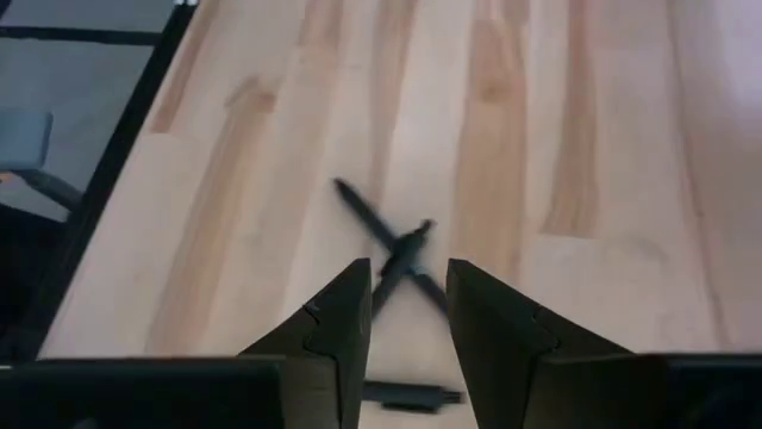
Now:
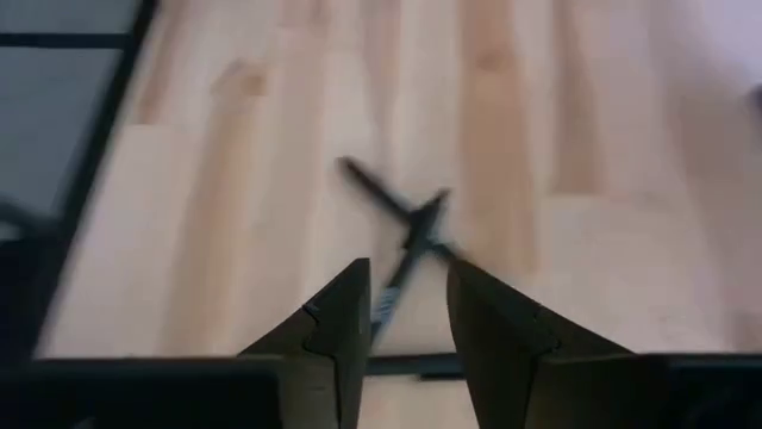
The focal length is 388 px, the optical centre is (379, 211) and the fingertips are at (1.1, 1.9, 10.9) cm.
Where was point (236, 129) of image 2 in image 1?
[243, 143]
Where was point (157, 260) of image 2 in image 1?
[158, 263]
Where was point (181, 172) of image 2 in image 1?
[188, 181]
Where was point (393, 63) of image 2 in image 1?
[398, 89]
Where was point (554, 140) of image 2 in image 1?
[550, 177]
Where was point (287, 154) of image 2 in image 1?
[286, 171]
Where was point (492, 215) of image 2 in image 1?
[475, 250]
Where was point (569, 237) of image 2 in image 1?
[554, 279]
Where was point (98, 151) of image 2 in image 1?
[120, 155]
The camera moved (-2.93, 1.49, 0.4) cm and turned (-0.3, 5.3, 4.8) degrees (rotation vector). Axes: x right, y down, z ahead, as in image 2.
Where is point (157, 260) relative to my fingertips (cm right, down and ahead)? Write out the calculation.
In image 1: (158, 263)
Lens distortion: small
With the camera's turn undone = (158, 263) rotated by (0.3, -5.3, -4.8) degrees = (113, 285)
Disparity in x = 113 − 157 = -44 px
Pixels from centre = 113 − 379 = -266 px
Depth = (focal length × move right − pixels from centre × move ahead) ÷ disparity = (388 × (-2.93) − (-266) × 0.4) ÷ (-44) = (-1136.84 − (-106.4)) ÷ (-44) = -1030.44 ÷ (-44) = 23.4 cm
Right of the camera = (x − centre x) × depth ÷ focal length = (157 − 379) × 23.4 ÷ 388 = -13.4 cm
Down from the camera = (y − centre y) × depth ÷ focal length = (260 − 211) × 23.4 ÷ 388 = 3.0 cm
From the fingertips = (right, down, depth) − fingertips = (-13.4, 3.0, 23.4) − (1.1, 1.9, 10.9) = (-14.5, 1.1, 12.5) cm
Is that point where the fingertips would close? no
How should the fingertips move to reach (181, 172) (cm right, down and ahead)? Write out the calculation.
In image 1: (188, 181)
Lens distortion: small
With the camera's turn undone = (188, 181) rotated by (0.3, -5.3, -4.8) degrees = (139, 196)
Disparity in x = 139 − 181 = -42 px
Pixels from centre = 139 − 379 = -240 px
Depth = (focal length × move right − pixels from centre × move ahead) ÷ disparity = (388 × (-2.93) − (-240) × 0.4) ÷ (-42) = (-1136.84 − (-96)) ÷ (-42) = -1040.84 ÷ (-42) = 24.8 cm
Right of the camera = (x − centre x) × depth ÷ focal length = (181 − 379) × 24.8 ÷ 388 = -12.7 cm
Down from the camera = (y − centre y) × depth ÷ focal length = (172 − 211) × 24.8 ÷ 388 = -2.5 cm
From the fingertips = (right, down, depth) − fingertips = (-12.7, -2.5, 24.8) − (1.1, 1.9, 10.9) = (-13.8, -4.4, 13.9) cm
Is that point where the fingertips would close? no
